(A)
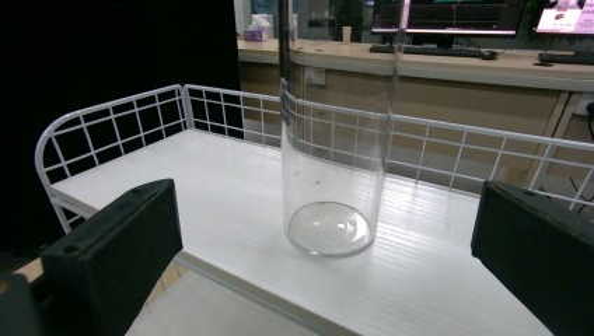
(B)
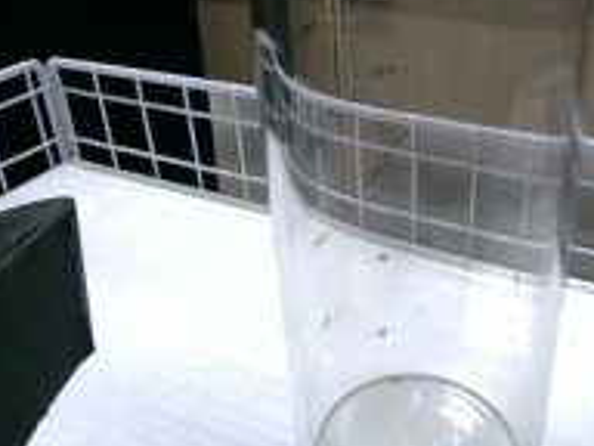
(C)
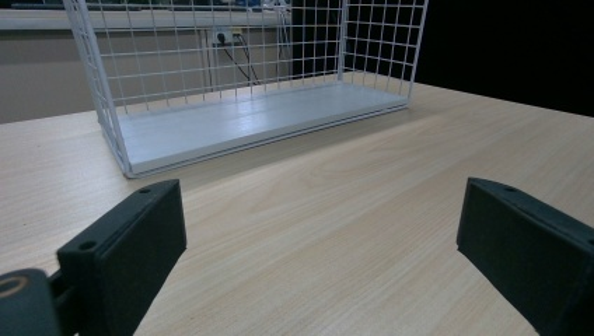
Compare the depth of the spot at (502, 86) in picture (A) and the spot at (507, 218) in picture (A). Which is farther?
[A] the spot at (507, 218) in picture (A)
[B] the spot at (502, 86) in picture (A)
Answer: [B]
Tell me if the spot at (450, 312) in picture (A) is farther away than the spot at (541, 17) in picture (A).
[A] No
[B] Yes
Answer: [A]
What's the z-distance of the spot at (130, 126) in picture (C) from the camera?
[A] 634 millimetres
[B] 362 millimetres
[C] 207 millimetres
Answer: [B]
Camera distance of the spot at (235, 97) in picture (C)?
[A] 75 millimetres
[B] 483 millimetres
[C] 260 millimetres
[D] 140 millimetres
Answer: [B]
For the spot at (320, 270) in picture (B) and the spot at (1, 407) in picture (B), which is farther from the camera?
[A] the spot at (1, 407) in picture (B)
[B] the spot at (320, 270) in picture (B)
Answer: [B]
